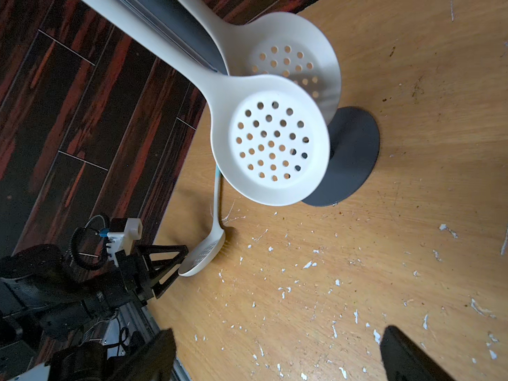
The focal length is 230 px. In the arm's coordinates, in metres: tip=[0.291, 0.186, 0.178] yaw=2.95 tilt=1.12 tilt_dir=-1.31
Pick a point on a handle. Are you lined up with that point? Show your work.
Handle: at (164, 53)
Spot straight below the gripper: (401, 340)
Error right in the image ≈ -0.053 m
Error up in the image ≈ 0.166 m
Image right, in the arm's axes = (cos(yaw), sin(yaw)) = (cos(2.95), sin(2.95)) = (-0.982, 0.190)
Image up, in the arm's axes = (-sin(yaw), cos(yaw)) = (-0.190, -0.982)
Move = error right × image right + error up × image up = -0.053 × (-0.982, 0.190) + 0.166 × (-0.190, -0.982) = (0.021, -0.173) m
Goal = tip + move = (0.291, 0.186) + (0.021, -0.173) = (0.312, 0.013) m
Distance to move = √(0.021² + (-0.173)²) = 0.174 m
Lined up (within 0.02 m)? 0.174 ≥ 0.02, so no
